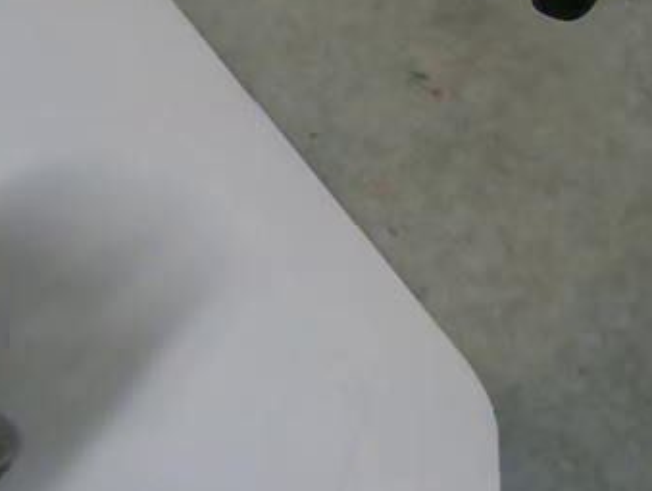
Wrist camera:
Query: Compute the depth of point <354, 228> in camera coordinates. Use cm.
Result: 59.2 cm
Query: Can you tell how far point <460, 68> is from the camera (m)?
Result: 0.546 m
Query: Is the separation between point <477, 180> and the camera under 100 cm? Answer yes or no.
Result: Yes
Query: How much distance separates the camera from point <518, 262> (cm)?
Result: 59.0 cm
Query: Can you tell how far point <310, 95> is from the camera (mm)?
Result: 573 mm
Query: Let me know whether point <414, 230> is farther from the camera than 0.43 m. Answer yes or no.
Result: Yes
